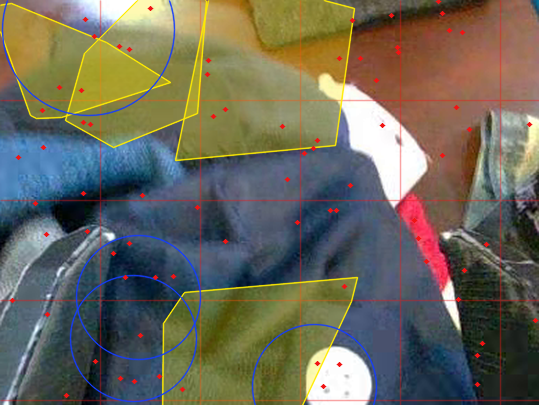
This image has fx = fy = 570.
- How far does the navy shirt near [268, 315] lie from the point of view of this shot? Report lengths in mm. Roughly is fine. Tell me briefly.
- About 120mm.
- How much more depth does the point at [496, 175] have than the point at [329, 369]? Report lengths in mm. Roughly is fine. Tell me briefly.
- About 149mm.
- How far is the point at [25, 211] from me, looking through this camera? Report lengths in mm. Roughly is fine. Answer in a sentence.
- It's 119mm away.
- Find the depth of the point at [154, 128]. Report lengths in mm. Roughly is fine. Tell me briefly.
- 170mm.
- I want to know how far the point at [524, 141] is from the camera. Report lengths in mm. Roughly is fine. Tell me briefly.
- Roughly 267mm from the viewpoint.
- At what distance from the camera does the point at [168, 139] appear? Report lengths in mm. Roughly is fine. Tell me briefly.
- Roughly 169mm from the viewpoint.
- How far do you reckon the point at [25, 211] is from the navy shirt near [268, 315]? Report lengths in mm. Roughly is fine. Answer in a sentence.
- It's about 56mm.
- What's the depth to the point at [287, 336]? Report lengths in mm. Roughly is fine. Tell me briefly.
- About 118mm.
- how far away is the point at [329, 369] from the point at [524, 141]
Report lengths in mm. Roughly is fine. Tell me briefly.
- ~200mm
